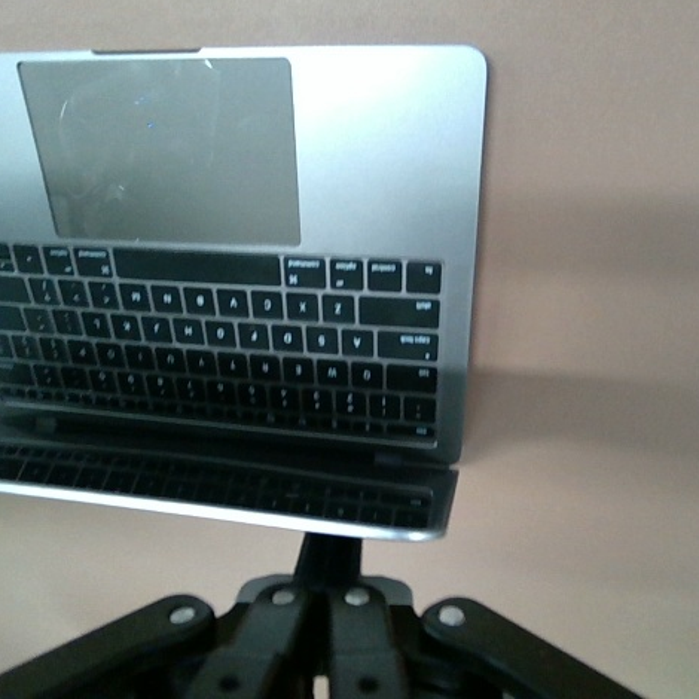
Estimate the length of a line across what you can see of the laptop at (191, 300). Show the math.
Actual size ≈ 21.4 cm
Opposite edges: (191, 51), (191, 515)
Size in the image = 515 − 51 = 464 px
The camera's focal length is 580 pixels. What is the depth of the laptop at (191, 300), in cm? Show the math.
Depth = focal length × actual size / size in the image = 580 × 21.4 / 464 = 26.8 cm
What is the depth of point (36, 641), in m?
0.479
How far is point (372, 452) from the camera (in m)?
0.328
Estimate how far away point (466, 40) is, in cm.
24.2
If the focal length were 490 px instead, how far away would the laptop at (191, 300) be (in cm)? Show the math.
Depth = focal length × actual size / size in the image = 490 × 21.4 / 464 = 22.6 cm
